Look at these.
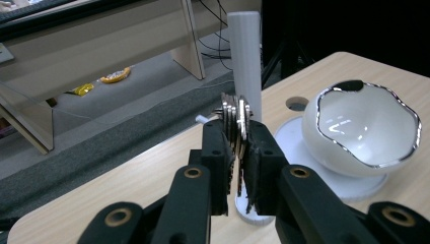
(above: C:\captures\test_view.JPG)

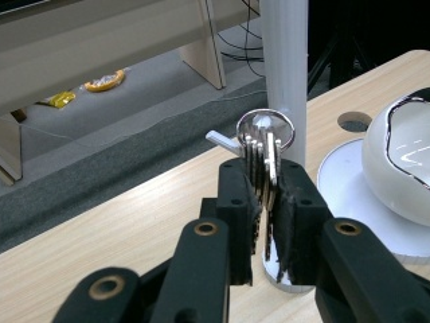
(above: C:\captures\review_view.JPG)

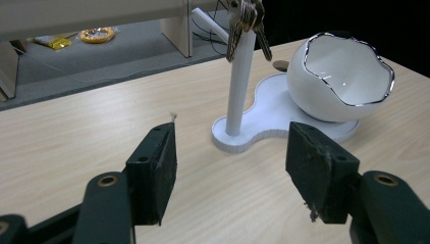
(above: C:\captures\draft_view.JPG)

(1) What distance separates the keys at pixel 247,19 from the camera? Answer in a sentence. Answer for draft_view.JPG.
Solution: The keys at pixel 247,19 are at a depth of 18.8cm.
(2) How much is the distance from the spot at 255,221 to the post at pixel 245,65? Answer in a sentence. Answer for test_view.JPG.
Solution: The distance from the spot at 255,221 to the post at pixel 245,65 is 20.7cm.
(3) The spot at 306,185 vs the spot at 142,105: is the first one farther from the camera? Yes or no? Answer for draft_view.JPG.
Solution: No
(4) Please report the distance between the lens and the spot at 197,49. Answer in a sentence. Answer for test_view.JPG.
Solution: The spot at 197,49 has a depth from the camera of 159.8cm.
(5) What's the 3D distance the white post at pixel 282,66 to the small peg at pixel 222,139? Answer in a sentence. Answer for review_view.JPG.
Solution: Measured point to point, the white post at pixel 282,66 and the small peg at pixel 222,139 are 5.9cm apart.
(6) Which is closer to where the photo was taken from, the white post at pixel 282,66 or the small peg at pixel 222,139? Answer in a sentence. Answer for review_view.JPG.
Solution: Between the white post at pixel 282,66 and the small peg at pixel 222,139, the lens is nearest to the white post.
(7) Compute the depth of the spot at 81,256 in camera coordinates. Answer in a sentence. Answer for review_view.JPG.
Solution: Seen from the camera, the spot at 81,256 lies at a depth of 34.6cm.
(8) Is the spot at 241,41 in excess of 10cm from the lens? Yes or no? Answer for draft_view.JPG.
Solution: Yes
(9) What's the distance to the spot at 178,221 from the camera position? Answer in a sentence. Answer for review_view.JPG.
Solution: The spot at 178,221 sits 35.1cm from the camera.
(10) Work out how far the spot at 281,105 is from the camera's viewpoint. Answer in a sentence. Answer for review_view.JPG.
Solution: The camera's distance to the spot at 281,105 comes out to 17.2cm.
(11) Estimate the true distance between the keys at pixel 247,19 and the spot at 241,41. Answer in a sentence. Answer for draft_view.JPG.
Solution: In the real scene, the keys at pixel 247,19 and the spot at 241,41 are separated by 2.6cm, point to point.
